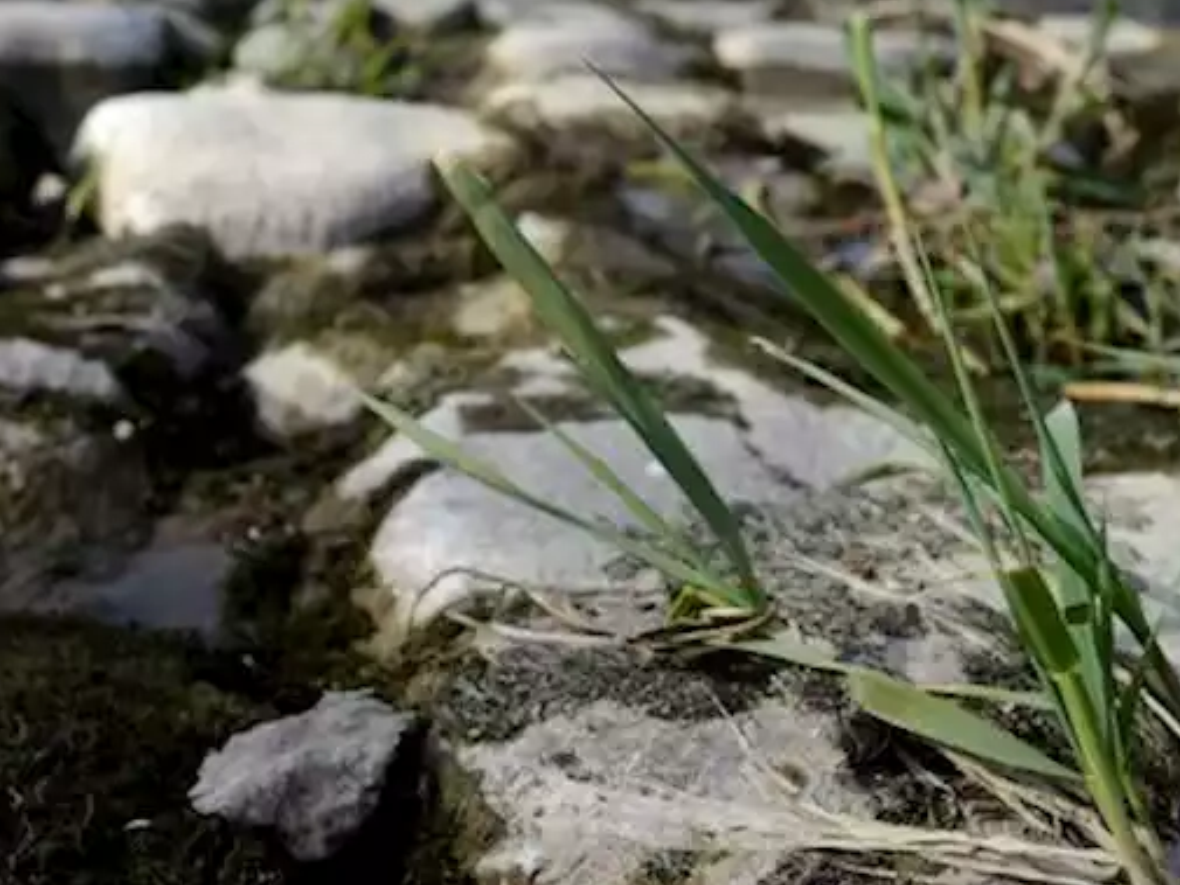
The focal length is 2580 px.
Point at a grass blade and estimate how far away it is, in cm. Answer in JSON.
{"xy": [604, 367], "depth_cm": 67.7}
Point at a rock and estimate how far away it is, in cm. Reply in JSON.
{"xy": [776, 806], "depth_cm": 67.8}
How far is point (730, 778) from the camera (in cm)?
69.2
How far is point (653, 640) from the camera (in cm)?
73.7
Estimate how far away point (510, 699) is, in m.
0.73
